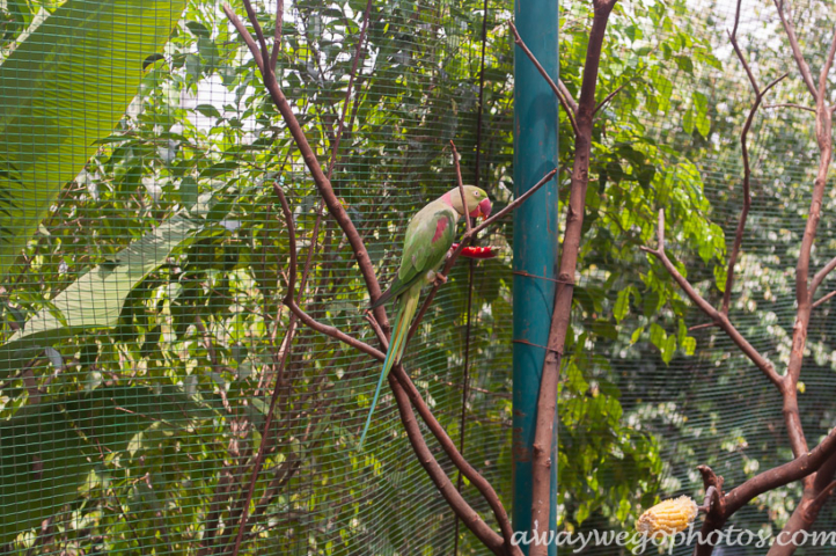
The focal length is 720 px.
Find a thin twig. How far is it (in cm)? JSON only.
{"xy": [456, 455], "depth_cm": 134.5}
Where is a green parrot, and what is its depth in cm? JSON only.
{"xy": [423, 264], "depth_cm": 151.5}
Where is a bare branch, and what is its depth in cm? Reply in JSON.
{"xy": [292, 290], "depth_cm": 128.3}
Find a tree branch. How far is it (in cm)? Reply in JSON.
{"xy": [711, 311], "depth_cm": 176.9}
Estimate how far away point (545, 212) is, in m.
1.874
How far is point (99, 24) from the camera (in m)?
1.790
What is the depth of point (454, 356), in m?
2.173
